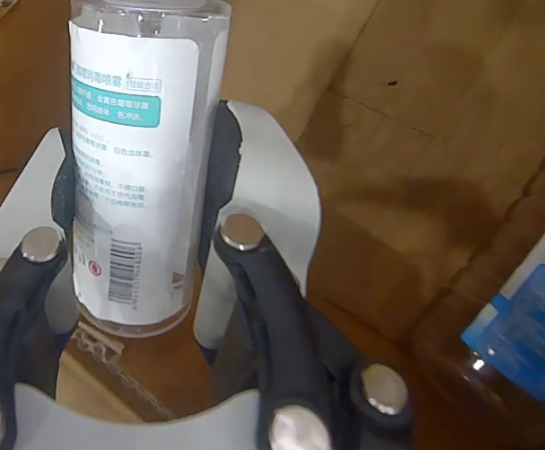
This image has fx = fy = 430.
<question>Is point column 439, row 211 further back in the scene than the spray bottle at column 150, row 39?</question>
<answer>Yes.</answer>
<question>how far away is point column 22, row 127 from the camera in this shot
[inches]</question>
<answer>Point column 22, row 127 sits about 7.1 in away.</answer>
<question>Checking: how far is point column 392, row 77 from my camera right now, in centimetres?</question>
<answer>It's roughly 24.9 cm from the lens.</answer>
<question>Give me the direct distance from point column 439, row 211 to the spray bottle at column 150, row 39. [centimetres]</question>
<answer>About 21.7 cm.</answer>
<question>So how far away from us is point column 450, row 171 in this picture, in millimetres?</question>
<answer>About 258 mm.</answer>
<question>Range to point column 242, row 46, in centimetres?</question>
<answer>Point column 242, row 46 sits about 25.4 cm away.</answer>
